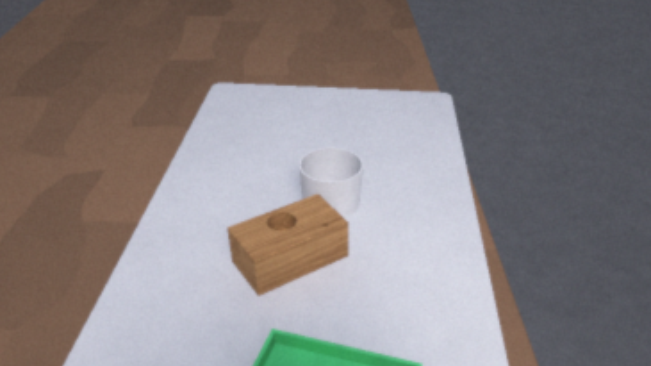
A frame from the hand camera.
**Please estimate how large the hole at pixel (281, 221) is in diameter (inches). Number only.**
1.0

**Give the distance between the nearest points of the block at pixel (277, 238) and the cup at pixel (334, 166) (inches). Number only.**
0.4

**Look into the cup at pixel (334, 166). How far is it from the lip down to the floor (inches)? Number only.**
1.7

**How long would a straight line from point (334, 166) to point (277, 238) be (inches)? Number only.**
5.7

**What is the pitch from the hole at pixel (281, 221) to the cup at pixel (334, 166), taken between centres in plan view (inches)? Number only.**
3.7

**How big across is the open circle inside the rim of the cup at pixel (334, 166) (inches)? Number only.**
2.4

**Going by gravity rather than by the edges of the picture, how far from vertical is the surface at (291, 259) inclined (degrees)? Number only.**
0

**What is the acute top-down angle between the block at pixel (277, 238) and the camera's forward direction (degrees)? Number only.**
58

